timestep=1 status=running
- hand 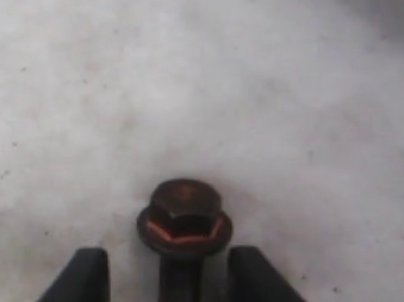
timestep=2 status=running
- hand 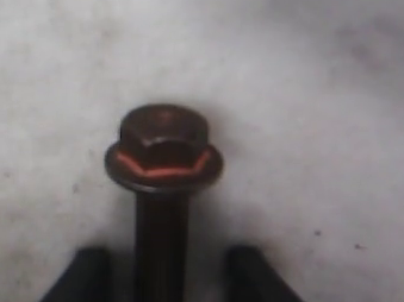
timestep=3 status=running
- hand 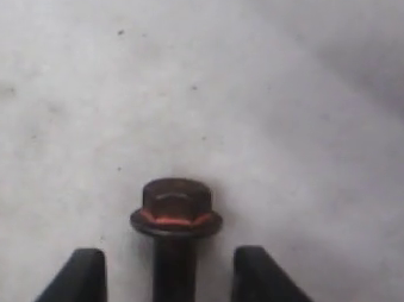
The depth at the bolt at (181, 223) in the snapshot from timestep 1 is 123 mm.
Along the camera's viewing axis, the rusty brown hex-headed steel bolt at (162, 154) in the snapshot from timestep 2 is 94 mm out.
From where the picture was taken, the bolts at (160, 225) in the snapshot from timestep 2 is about 102 mm away.
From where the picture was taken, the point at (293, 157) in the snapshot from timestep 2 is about 106 mm away.
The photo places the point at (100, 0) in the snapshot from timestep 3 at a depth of 134 mm.
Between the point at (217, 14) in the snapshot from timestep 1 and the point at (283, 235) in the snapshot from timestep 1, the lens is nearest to the point at (217, 14) in the snapshot from timestep 1.
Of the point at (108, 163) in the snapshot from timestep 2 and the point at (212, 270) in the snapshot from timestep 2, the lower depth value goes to the point at (108, 163) in the snapshot from timestep 2.
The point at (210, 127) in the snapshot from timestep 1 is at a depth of 130 mm.
